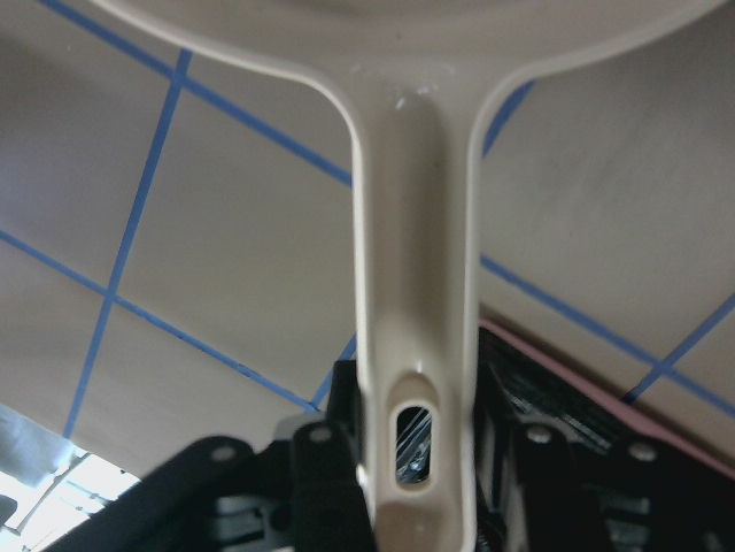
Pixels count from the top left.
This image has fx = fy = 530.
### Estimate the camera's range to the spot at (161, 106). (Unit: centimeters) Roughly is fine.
44 centimeters

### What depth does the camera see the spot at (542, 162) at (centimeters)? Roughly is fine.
40 centimeters

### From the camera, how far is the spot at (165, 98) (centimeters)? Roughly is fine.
44 centimeters

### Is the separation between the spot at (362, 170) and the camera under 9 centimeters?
No

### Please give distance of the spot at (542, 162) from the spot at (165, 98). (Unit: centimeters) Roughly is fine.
31 centimeters

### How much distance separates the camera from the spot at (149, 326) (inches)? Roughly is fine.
21 inches

